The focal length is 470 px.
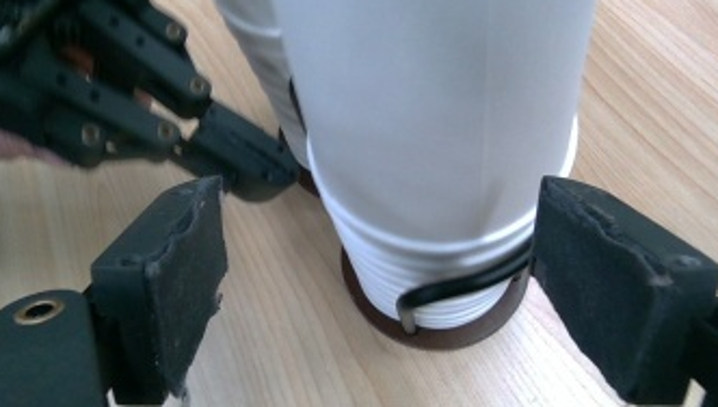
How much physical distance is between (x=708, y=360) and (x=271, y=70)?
186mm

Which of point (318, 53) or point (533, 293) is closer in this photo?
point (318, 53)

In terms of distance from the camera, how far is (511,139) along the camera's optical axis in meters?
0.13

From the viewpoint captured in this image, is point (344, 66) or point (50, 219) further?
point (50, 219)

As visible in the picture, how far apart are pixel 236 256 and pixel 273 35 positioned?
0.531 ft

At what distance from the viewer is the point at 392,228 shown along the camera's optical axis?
16.1cm

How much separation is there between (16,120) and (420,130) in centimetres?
12.1

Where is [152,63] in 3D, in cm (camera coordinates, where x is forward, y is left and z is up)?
(15.9, 7.2, 4.9)

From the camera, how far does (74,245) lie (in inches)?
12.86

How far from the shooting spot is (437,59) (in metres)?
0.11

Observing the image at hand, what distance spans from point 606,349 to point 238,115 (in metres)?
0.15

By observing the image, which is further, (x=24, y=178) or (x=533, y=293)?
(x=24, y=178)

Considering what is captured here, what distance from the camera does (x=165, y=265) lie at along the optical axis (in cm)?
6.8

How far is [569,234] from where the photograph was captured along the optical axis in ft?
0.29

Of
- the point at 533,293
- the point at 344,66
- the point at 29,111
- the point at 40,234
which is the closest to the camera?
the point at 344,66

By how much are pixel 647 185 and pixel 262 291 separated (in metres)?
0.24

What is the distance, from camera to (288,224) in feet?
1.01

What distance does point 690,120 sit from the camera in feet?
0.98

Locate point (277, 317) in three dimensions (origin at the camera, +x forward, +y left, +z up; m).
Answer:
(0.285, 0.049, -0.068)

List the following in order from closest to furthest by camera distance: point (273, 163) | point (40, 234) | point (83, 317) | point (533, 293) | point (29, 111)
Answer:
point (83, 317), point (29, 111), point (273, 163), point (533, 293), point (40, 234)

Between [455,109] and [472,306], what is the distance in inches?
5.26

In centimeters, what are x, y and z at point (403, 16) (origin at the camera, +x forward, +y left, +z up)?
(9.9, -0.9, 4.0)

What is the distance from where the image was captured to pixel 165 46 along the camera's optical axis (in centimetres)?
16.4
